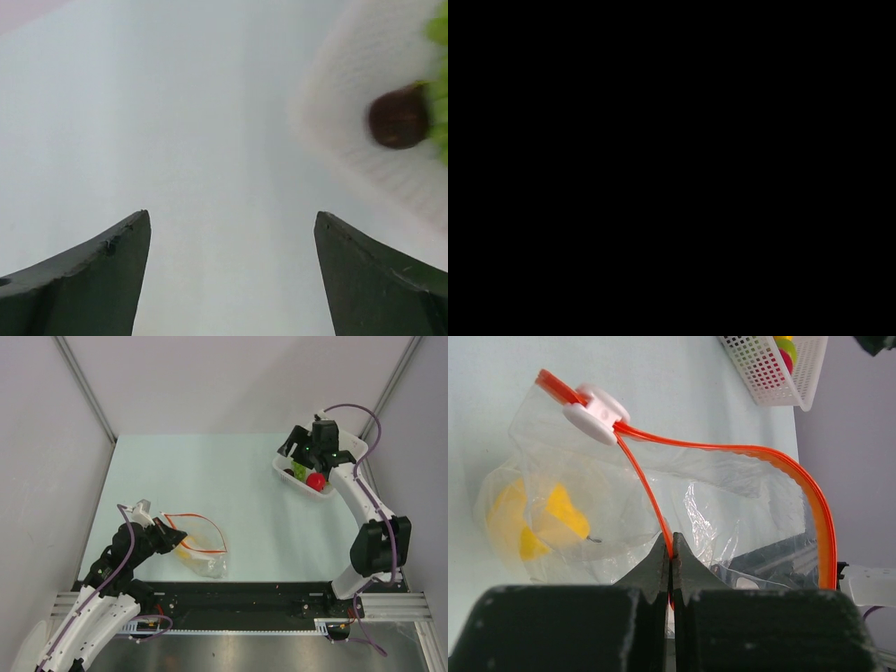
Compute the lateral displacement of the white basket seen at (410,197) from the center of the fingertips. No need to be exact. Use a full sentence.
The sideways correction needed to align the end effector with the white basket seen at (410,197) is 169 millimeters to the right.
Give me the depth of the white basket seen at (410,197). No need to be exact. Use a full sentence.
Along the camera's viewing axis, the white basket seen at (410,197) is 332 millimeters out.
